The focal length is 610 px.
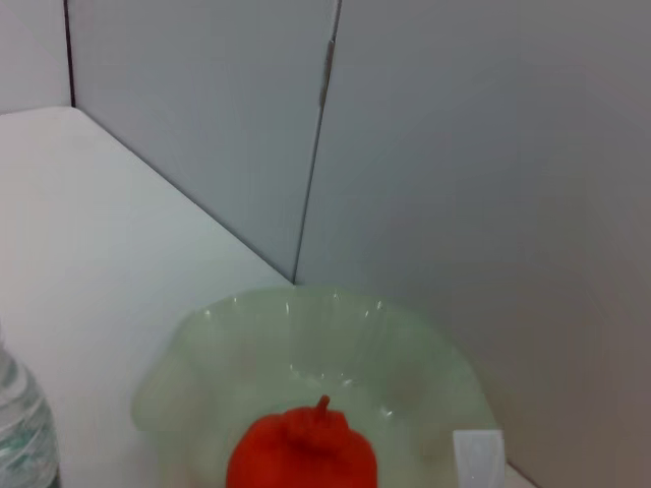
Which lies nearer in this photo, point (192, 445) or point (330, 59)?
point (192, 445)

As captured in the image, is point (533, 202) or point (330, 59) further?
point (330, 59)

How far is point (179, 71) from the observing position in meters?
0.572

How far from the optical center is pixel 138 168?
2.167 ft

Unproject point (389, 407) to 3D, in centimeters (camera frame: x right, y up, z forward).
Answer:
(4.0, -11.5, 43.7)

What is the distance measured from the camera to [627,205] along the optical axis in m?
0.319

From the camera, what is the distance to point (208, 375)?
409 millimetres

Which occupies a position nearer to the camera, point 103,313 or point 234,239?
point 103,313

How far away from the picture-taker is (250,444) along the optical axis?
1.123 ft

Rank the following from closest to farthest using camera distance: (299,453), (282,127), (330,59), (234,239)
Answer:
(299,453) < (330,59) < (282,127) < (234,239)

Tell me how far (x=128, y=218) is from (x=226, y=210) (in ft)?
0.302

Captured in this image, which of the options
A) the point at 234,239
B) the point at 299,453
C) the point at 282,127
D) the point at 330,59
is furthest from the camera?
the point at 234,239

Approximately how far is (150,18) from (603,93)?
1.409 ft

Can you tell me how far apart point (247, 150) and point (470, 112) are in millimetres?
230

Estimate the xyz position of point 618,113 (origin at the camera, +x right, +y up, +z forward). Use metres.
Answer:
(0.142, 0.065, 0.308)

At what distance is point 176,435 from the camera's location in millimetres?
363

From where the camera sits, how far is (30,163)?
635mm

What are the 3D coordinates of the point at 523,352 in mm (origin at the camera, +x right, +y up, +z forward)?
(121, -68, 392)

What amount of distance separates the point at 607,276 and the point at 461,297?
0.332 feet

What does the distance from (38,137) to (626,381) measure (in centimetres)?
61.7

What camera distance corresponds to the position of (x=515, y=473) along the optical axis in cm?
42.3

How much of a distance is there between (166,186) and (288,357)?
0.276 metres

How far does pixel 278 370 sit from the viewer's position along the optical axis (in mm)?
445
